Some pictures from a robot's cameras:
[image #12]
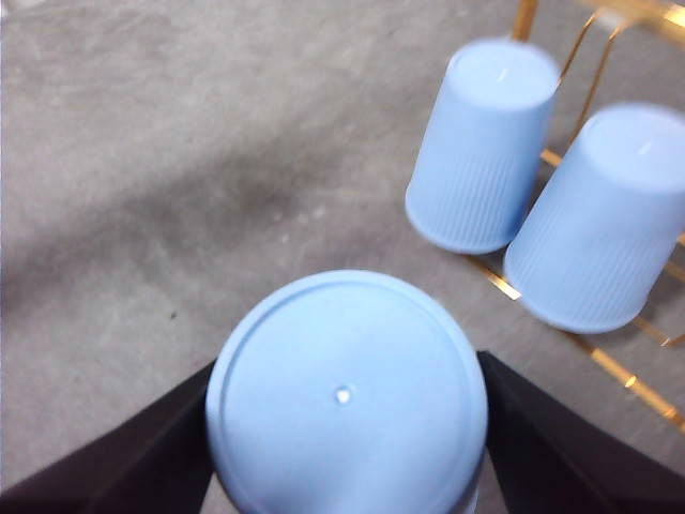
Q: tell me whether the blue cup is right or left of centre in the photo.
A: Right
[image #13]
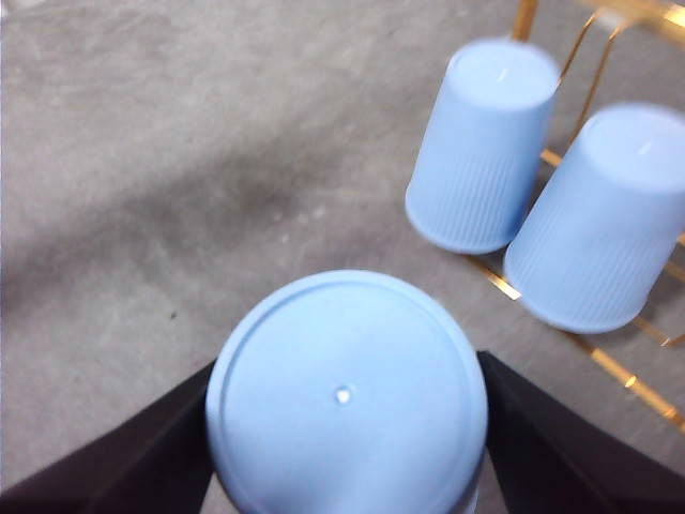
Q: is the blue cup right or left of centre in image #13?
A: Right
